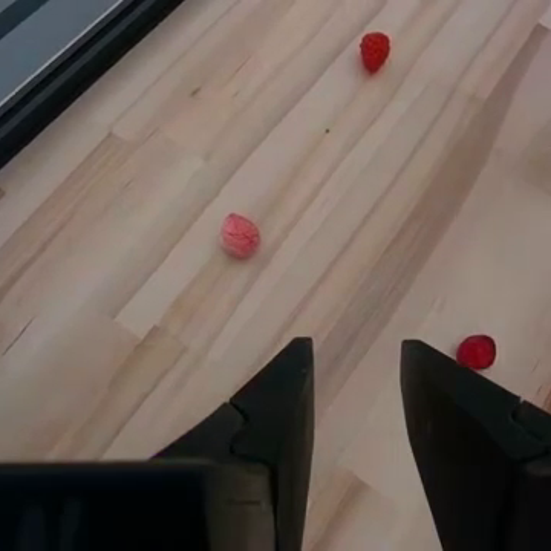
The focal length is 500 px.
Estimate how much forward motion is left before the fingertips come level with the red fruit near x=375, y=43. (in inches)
About 12.7 in.
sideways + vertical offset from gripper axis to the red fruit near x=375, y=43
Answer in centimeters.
Move 3.7 cm right and 9.7 cm up.
